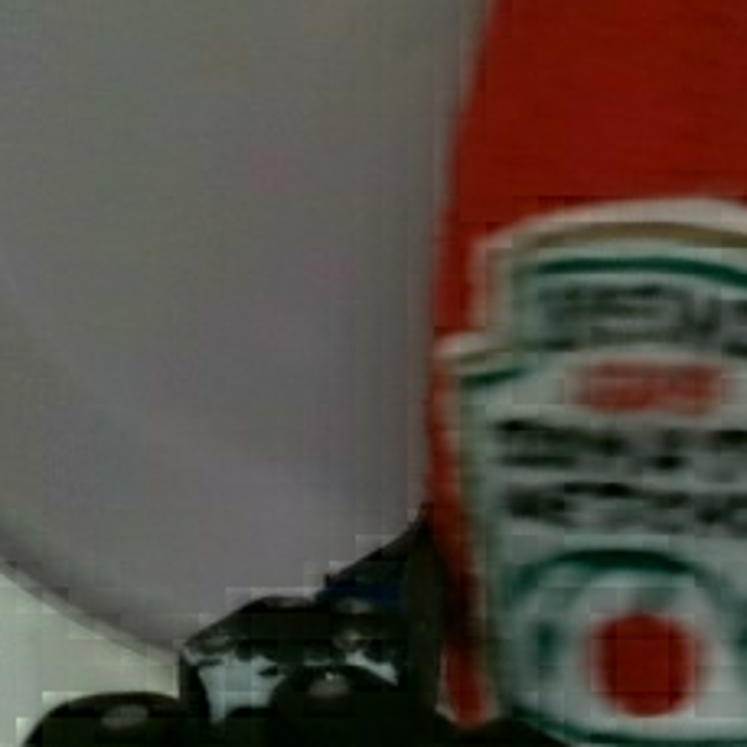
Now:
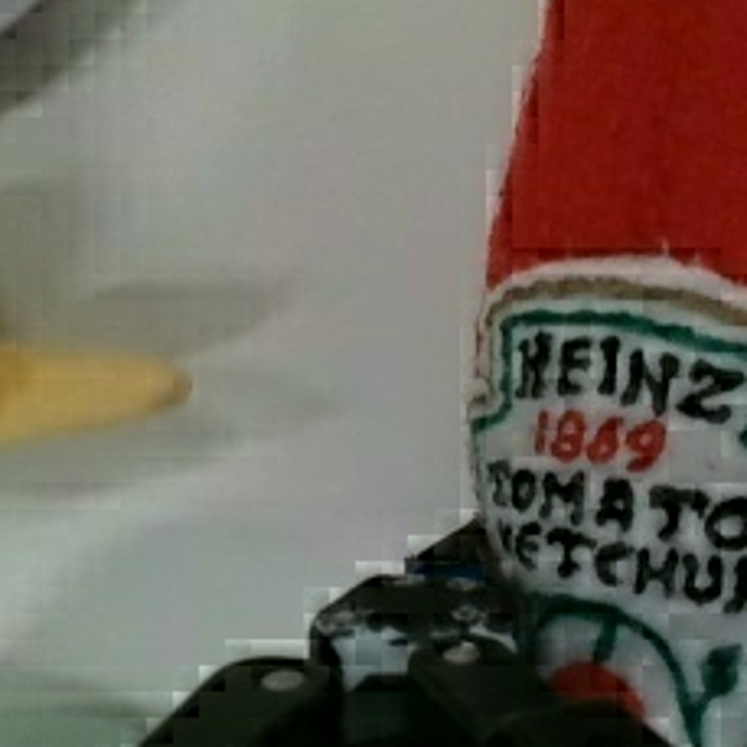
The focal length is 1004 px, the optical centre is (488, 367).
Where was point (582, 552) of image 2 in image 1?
moved
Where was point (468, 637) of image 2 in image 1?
on the gripper
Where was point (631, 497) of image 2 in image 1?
moved
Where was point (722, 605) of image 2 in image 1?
moved
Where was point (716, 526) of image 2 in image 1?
moved
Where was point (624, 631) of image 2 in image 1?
moved
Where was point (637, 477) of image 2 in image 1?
moved
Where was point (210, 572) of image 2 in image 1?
out of view
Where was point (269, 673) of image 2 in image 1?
on the gripper
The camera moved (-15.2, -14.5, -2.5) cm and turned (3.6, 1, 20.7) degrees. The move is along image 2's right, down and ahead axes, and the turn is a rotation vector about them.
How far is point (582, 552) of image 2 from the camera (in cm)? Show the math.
Same point in image 1: it moved, so can't triangulate
Estimated depth ≈ 12.7 cm
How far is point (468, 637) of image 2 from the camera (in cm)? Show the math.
Same point in image 1: it moves with the camera, so can't triangulate
Estimated depth ≈ 11.2 cm
